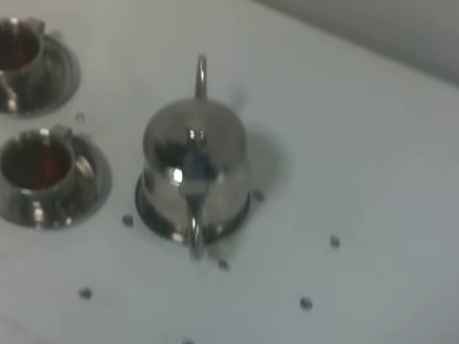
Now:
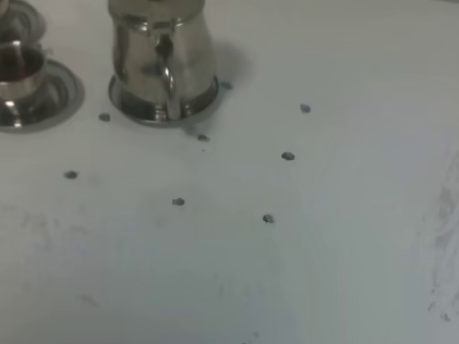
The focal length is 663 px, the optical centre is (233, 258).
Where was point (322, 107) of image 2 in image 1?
[353, 241]
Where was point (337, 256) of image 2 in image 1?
out of view
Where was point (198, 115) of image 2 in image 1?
[225, 237]
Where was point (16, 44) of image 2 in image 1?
[44, 132]
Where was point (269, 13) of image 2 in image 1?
[323, 94]
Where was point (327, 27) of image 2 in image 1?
[380, 124]
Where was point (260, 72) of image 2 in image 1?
[297, 180]
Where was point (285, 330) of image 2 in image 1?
out of view
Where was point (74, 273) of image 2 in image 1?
out of view
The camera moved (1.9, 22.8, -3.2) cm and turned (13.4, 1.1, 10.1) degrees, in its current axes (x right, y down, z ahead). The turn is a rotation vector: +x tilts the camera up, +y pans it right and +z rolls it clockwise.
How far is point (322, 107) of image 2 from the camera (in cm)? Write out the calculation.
Match in image 1: (353, 241)
Lens distortion: small
With the camera's turn undone = (353, 241) rotated by (-13.4, -1.1, -10.1) degrees = (351, 377)
Parallax in y = 377 - 107 = 270 px
Pixels from centre = 377 - 258 = 119 px
Depth = (focal length × move down - pixels from centre × move ahead) / parallax = (663 × 22.8 - 119 × (-3.2)) / 270 = (15116.4 - (-380.8)) / 270 = 15497.2 / 270 = 57.4 cm
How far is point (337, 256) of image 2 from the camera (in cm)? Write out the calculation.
Match in image 1: out of view, so can't triangulate
Estimated depth ≈ 47.1 cm
